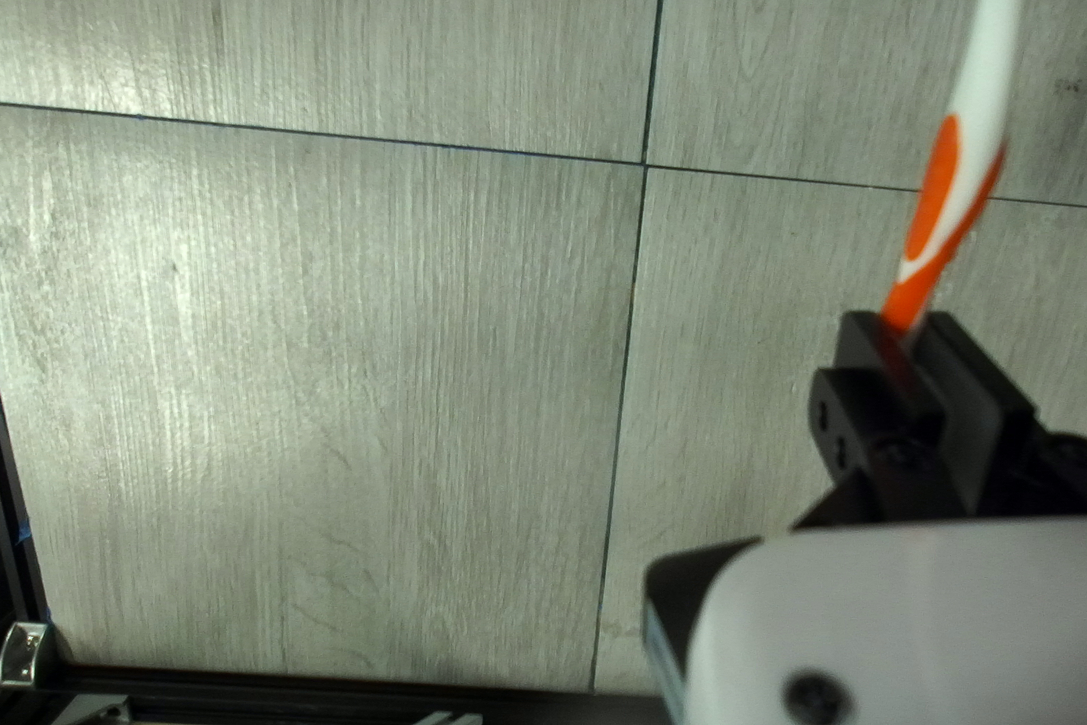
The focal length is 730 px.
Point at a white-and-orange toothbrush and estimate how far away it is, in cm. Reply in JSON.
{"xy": [967, 157], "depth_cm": 11.6}
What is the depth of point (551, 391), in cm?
36.1
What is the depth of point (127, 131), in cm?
31.4
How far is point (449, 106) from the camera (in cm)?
31.3
